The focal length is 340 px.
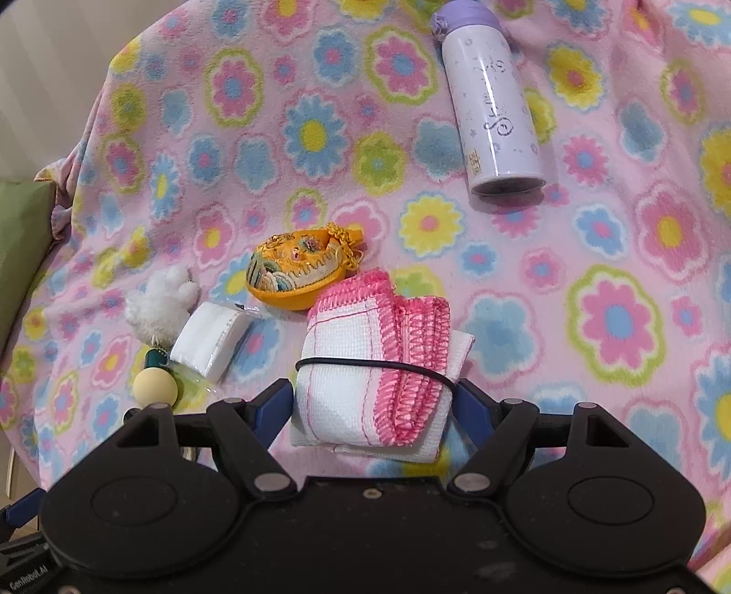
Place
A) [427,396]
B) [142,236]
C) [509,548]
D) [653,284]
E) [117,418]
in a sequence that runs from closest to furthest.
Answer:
[509,548] → [427,396] → [653,284] → [117,418] → [142,236]

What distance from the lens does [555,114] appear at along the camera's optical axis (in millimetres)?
241

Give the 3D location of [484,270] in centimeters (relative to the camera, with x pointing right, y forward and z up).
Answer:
(7.6, 23.0, 2.2)

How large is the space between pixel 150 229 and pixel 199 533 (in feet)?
1.302

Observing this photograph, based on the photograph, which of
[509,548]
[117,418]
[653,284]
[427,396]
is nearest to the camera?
[509,548]

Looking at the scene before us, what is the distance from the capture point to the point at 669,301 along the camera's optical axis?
163 millimetres

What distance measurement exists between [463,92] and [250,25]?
0.694 ft

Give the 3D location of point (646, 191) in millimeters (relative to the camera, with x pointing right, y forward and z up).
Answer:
(205, 187, 83)

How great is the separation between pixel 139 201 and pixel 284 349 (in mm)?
294

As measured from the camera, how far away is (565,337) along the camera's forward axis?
179 millimetres

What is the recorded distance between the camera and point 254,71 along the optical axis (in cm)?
25.9

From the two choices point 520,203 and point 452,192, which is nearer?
point 520,203

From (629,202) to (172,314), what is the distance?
1.257 ft

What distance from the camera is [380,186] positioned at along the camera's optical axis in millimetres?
302

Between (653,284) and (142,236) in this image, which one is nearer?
(653,284)

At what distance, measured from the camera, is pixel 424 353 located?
123 mm

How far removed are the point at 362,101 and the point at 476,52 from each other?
0.110 m

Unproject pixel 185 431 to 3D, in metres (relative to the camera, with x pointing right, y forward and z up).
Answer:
(-0.052, 0.079, -0.036)

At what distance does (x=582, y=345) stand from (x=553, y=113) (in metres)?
0.211

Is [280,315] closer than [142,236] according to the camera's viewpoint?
Yes

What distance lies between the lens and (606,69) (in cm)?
19.0

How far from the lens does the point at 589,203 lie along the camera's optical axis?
0.227 meters

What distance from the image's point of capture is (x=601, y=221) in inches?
8.48
